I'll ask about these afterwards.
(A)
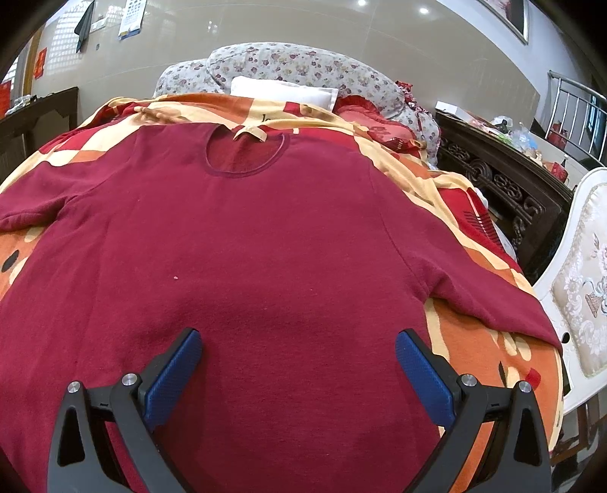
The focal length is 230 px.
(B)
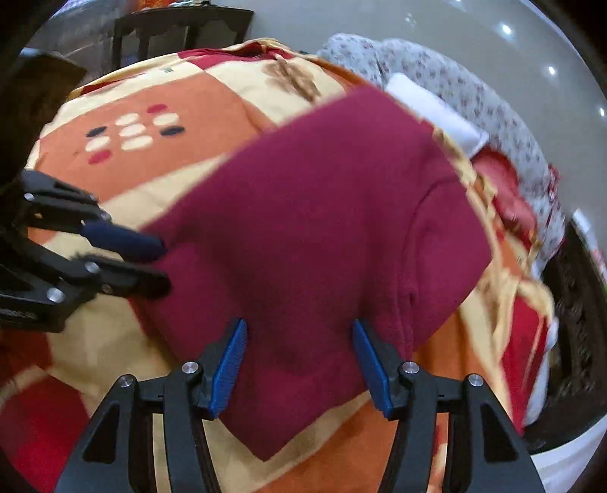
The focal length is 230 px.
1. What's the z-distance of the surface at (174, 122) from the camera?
236 millimetres
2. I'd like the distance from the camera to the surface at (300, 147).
129 millimetres
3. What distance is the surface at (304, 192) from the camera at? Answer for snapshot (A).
206 millimetres
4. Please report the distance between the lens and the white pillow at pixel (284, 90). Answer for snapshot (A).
685 millimetres
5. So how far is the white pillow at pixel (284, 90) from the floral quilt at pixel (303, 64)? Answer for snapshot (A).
187 millimetres
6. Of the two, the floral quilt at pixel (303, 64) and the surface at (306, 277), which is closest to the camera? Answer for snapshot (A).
The surface at (306, 277)
